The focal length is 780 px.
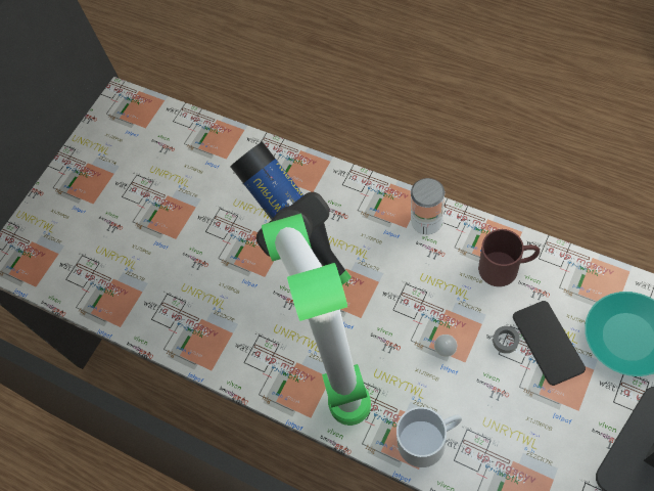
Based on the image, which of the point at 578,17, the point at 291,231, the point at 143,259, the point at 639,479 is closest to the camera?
the point at 291,231

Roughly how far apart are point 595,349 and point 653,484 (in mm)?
249

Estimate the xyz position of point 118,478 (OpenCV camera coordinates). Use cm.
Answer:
(-56.2, 62.5, 210.0)

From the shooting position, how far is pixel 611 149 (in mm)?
2395

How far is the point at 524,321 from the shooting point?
1.49 m

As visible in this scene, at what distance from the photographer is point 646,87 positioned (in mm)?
2483

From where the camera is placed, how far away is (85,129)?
182.2 centimetres

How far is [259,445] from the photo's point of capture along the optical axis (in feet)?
6.89

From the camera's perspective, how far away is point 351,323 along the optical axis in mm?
1536

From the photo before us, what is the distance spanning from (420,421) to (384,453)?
0.09m

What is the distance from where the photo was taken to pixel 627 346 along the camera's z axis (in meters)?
1.45

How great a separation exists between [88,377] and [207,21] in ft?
4.38

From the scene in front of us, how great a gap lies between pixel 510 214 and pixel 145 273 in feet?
3.84

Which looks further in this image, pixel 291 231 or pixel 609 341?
pixel 609 341

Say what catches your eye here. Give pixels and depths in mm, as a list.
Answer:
- can (427, 206): 1499 mm
- phone (549, 343): 1468 mm
- mug (503, 253): 1565 mm
- plate (622, 332): 1466 mm

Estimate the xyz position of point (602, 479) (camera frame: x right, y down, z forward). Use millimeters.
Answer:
(475, 403, 1348)

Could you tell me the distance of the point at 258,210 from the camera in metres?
1.67

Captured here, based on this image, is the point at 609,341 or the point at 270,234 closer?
the point at 270,234
